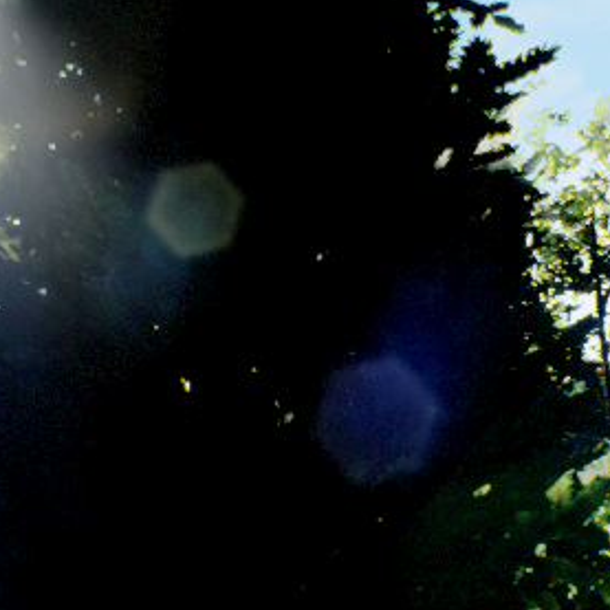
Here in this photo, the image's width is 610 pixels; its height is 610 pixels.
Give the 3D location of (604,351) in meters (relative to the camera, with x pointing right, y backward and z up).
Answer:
(14.68, -35.62, -2.27)

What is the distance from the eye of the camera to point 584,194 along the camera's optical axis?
3102cm

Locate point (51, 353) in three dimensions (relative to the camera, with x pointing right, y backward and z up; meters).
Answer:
(-0.75, -2.05, -0.14)

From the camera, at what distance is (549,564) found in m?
2.70

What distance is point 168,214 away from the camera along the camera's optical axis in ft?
6.64

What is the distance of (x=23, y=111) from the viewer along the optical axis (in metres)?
2.12

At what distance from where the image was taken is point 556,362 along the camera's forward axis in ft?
9.17

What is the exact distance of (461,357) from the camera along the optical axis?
1939 mm

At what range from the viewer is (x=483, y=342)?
1867 millimetres

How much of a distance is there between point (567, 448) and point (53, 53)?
5.87 ft

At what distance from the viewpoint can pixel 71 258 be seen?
2107 mm

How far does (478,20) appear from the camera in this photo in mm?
3187

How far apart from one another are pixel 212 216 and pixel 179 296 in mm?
203

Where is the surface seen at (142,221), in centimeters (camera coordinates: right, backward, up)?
(-46, -193, 23)
